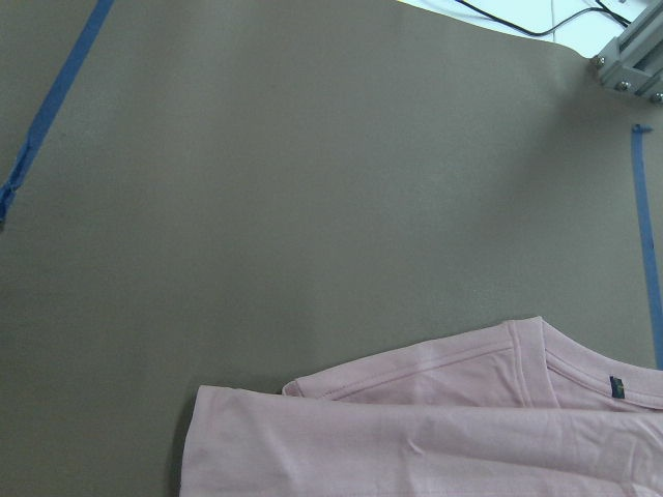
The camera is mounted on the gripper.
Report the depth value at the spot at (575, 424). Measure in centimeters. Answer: It's roughly 27.2cm from the lens.
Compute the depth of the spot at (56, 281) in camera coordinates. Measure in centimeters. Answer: Looks like 24.5cm.
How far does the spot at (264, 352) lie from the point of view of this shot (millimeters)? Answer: 253mm from the camera.
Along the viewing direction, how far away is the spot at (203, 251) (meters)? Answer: Estimated at 0.268m.
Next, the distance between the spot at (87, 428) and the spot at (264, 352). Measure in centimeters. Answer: Estimated: 8.8cm.
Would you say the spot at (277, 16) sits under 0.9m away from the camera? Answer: Yes.
